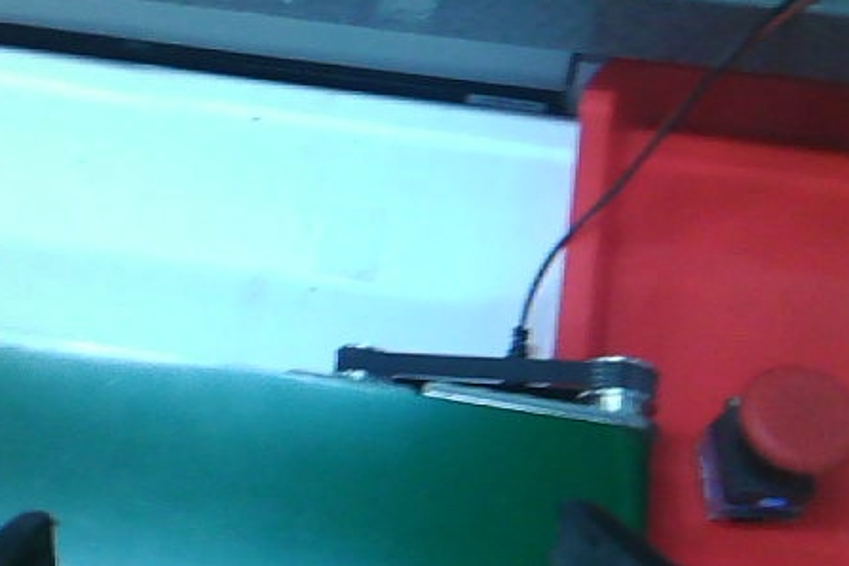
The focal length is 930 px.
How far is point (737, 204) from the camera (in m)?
0.428
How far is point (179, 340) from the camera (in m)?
0.429
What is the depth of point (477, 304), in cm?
42.2
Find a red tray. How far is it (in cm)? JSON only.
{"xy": [756, 249], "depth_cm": 41.7}
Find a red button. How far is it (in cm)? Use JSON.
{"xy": [798, 416], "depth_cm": 30.7}
